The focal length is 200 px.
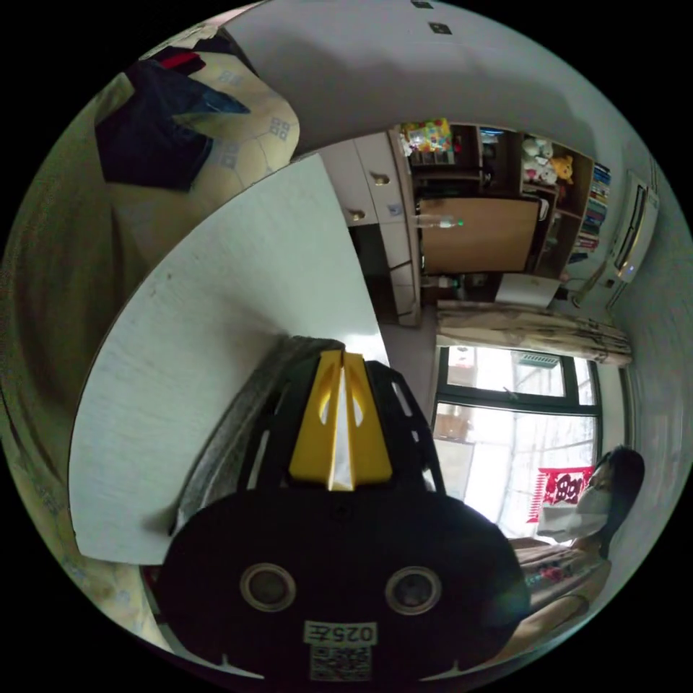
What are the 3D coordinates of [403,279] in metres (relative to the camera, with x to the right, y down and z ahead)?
(0.418, -0.582, 1.530)

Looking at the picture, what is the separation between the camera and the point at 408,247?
126.6cm

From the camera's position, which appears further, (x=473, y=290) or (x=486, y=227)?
(x=473, y=290)

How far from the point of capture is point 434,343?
184.0 centimetres

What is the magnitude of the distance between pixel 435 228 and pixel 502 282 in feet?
2.888

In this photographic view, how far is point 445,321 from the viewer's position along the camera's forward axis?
1708 millimetres

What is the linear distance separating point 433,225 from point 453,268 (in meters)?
0.510

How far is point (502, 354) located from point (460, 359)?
535 mm

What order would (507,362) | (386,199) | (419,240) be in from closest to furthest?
(386,199) < (419,240) < (507,362)

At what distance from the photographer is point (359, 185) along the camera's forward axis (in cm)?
96.5

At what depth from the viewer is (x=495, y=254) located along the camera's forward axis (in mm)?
1310

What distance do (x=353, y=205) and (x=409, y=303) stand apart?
968 millimetres

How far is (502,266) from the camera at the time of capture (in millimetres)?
1383

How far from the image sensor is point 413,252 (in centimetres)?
129.6

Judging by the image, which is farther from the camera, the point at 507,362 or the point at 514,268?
the point at 507,362

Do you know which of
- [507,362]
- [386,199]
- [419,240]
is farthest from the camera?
[507,362]

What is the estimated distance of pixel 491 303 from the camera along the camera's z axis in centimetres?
163.2

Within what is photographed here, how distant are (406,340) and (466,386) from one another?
2.823 ft

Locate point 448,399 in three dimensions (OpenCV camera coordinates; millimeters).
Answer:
(1012, 496, 1942)

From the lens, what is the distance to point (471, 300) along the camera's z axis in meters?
1.753

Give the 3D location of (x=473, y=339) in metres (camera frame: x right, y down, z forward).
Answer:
(1.059, -0.107, 1.580)

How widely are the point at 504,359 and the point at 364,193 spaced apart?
2.223 meters

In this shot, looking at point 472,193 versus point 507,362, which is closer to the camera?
point 472,193
